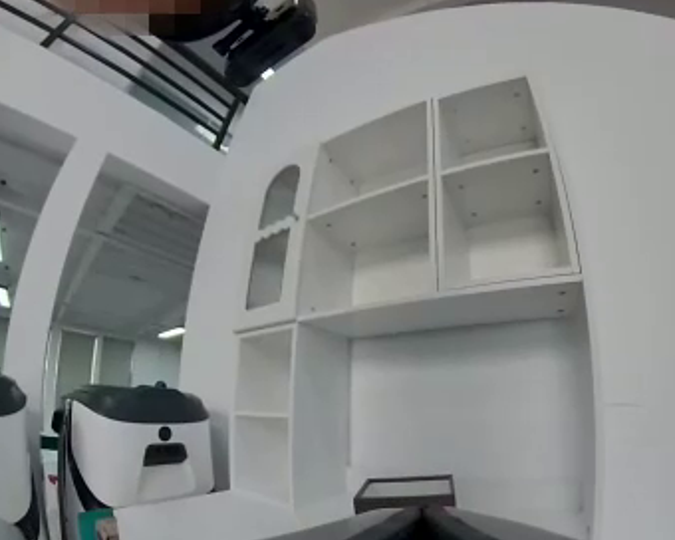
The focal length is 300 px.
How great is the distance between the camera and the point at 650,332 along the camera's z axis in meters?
0.443

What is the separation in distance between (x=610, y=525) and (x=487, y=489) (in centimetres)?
32.0

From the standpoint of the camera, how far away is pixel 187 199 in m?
2.114

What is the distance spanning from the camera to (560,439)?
0.481 meters

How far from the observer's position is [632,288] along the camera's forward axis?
50.7 centimetres

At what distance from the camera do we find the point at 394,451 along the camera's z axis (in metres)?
0.731

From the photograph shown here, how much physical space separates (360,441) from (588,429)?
0.643m

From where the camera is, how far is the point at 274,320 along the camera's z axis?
84.9 cm

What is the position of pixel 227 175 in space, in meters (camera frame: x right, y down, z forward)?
(-0.748, -0.647, 2.141)

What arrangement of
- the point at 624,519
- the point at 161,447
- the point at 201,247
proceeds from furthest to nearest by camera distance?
the point at 201,247 → the point at 161,447 → the point at 624,519

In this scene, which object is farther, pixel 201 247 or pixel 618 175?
pixel 201 247

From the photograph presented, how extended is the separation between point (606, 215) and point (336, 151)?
2.843 feet

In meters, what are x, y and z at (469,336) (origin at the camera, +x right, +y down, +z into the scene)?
(0.347, 0.167, 0.733)

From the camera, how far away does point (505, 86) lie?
0.729 metres

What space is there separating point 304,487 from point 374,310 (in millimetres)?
488

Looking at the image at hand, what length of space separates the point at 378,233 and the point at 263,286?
0.387 meters

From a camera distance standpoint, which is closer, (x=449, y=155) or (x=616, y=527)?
(x=616, y=527)

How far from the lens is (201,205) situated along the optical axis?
7.092 feet

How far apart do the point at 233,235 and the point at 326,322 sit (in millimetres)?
1127

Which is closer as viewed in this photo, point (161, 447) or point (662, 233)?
point (662, 233)

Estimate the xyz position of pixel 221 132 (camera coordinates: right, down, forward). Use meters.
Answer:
(-0.948, -1.119, 2.503)

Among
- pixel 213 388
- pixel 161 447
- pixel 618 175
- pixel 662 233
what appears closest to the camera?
pixel 662 233

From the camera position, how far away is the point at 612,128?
69.3 centimetres
